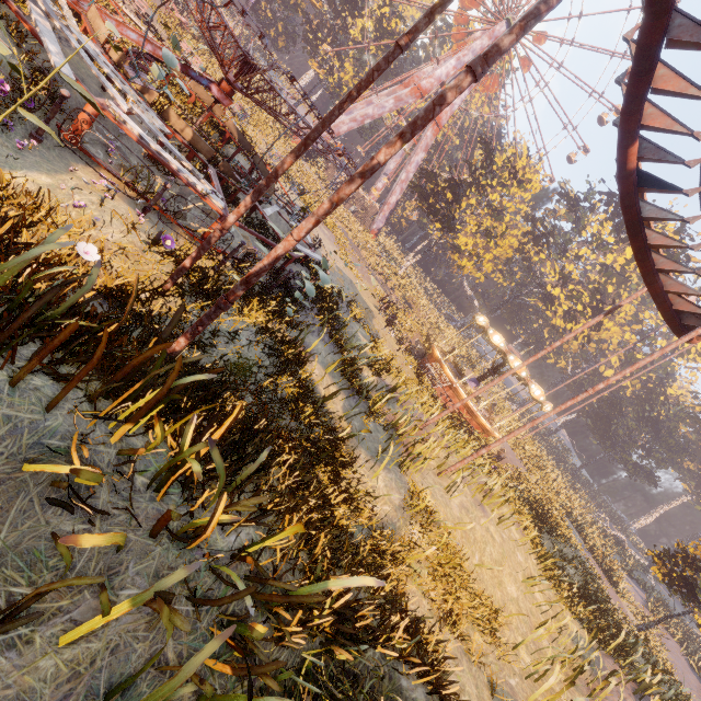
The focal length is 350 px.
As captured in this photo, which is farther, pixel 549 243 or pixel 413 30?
pixel 549 243

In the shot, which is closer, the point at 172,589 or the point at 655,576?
the point at 172,589

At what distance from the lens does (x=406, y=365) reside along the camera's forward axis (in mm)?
19891

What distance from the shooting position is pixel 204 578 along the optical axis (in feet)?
9.39

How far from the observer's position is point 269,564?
3381mm

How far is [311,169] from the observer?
4353 centimetres

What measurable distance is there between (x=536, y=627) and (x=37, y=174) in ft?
56.5

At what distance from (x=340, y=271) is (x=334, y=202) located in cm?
1703

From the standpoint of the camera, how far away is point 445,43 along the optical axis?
66.7 metres

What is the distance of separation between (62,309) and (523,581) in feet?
49.2

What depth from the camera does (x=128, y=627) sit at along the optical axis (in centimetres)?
251

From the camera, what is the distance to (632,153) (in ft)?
24.2

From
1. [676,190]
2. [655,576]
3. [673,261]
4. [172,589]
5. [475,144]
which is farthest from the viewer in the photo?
[475,144]

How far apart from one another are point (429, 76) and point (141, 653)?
51924 mm

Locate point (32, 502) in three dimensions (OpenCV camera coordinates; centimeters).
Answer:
(-226, 108, 249)

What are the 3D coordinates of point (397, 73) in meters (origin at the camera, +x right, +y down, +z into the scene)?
(9.23, -54.84, 69.50)

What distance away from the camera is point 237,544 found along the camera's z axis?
10.4ft

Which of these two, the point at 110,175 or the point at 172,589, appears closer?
the point at 172,589

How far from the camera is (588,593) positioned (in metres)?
16.2

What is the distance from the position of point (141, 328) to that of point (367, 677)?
5.80 meters

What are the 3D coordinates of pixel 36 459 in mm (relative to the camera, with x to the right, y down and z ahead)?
(-2259, 785, 2523)

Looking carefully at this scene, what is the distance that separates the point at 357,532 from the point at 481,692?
3.47m

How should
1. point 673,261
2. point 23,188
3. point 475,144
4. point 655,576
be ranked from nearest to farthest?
point 23,188 < point 673,261 < point 655,576 < point 475,144
